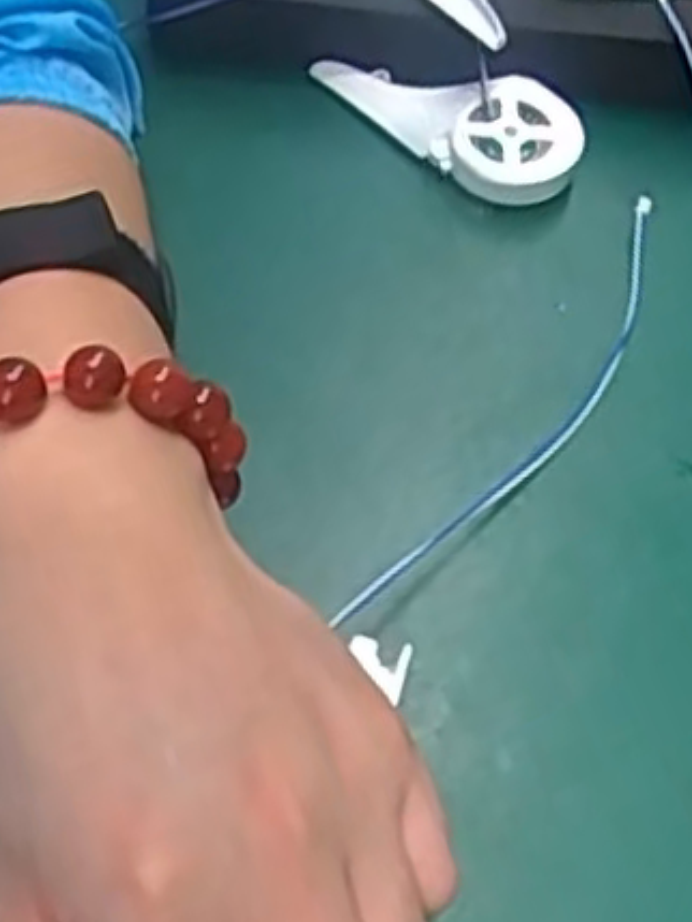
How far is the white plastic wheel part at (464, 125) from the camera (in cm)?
45.5
